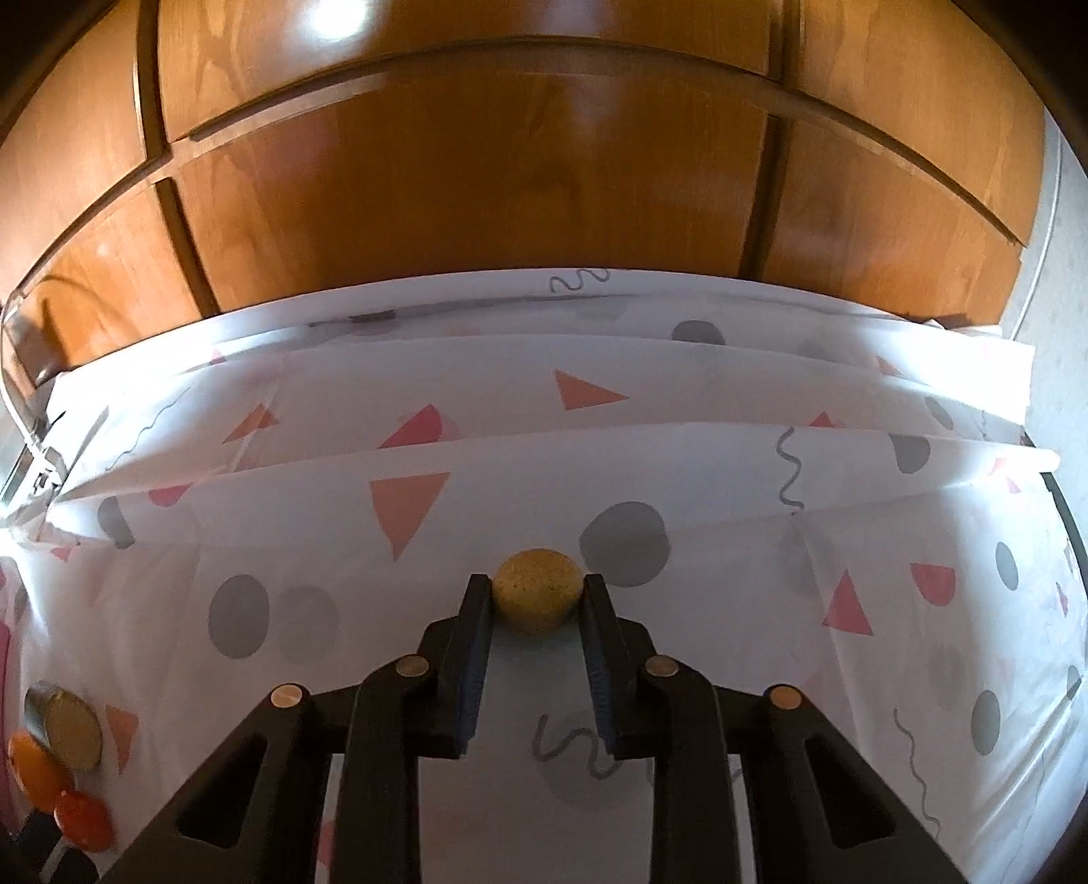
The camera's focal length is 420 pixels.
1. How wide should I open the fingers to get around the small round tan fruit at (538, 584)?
about 0.9in
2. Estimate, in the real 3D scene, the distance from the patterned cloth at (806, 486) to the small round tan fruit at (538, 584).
about 4.2in
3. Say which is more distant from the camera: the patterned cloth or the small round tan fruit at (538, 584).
the patterned cloth
